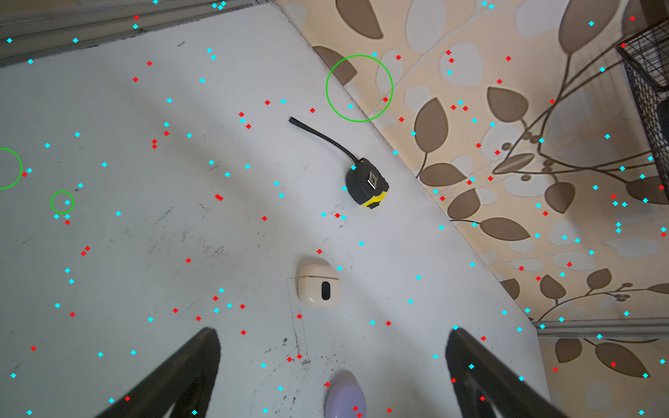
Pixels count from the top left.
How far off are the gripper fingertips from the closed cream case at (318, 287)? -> 6.9 inches
